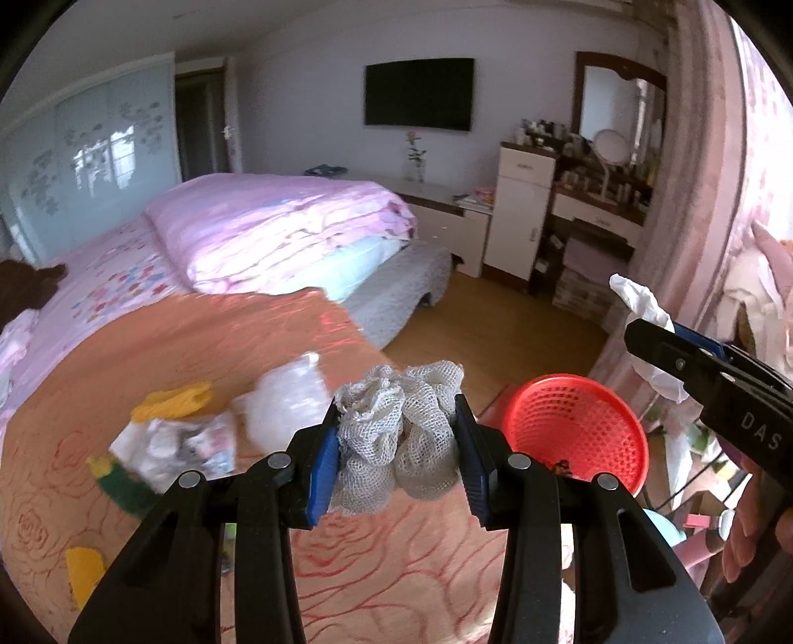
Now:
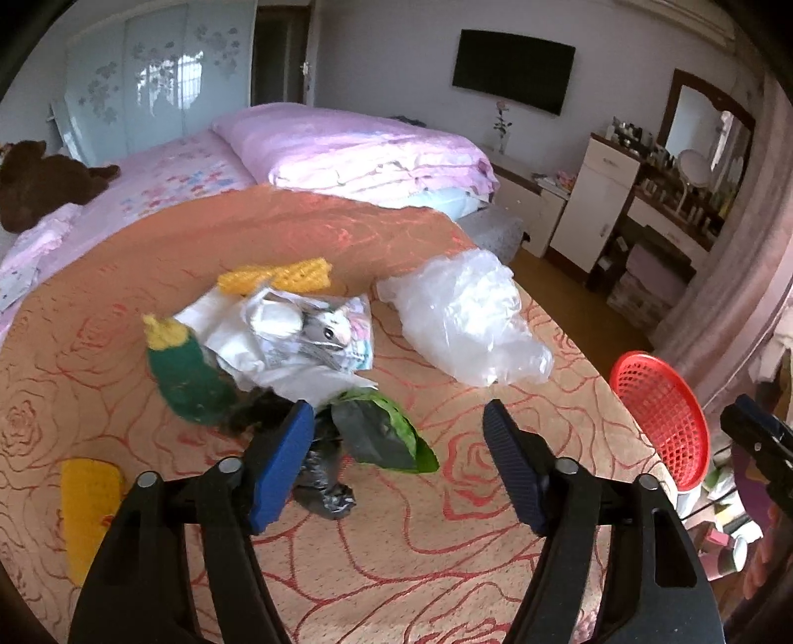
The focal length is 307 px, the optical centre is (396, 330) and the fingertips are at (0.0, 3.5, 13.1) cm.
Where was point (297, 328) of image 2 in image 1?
[175, 451]
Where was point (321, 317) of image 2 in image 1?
[189, 440]
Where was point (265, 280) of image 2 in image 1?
[159, 411]
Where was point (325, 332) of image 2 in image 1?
[190, 452]
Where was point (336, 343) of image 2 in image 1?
[199, 459]
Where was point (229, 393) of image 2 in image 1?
[150, 496]
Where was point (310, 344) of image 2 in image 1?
[185, 461]
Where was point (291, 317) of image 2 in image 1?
[172, 443]
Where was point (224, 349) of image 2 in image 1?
[142, 466]
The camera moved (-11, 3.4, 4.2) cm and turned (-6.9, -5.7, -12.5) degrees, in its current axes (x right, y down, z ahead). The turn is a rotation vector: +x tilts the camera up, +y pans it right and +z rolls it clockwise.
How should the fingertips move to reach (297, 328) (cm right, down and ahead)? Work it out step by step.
Same point in image 1: (175, 451)
Lens distortion: too large to triangulate
Depth ~ 15.8 cm
Right of the camera ~ -5.3 cm
Down from the camera ~ -0.1 cm
Offset = (right, down, depth) - fingertips = (-5.3, -0.1, 15.8) - (0.0, 3.5, 13.1) = (-5.3, -3.6, 2.7) cm
Between the fingers? no
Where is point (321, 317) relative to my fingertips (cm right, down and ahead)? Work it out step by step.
Same point in image 1: (189, 440)
Lens distortion: too large to triangulate
Depth ~ 16.6 cm
Right of the camera = (x - centre x) * depth / focal length = (321 - 396) * 16.6 / 307 = -4.1 cm
Down from the camera = (y - centre y) * depth / focal length = (317 - 330) * 16.6 / 307 = -0.7 cm
Offset = (right, down, depth) - fingertips = (-4.1, -0.7, 16.6) - (0.0, 3.5, 13.1) = (-4.1, -4.2, 3.5) cm
Between the fingers? no
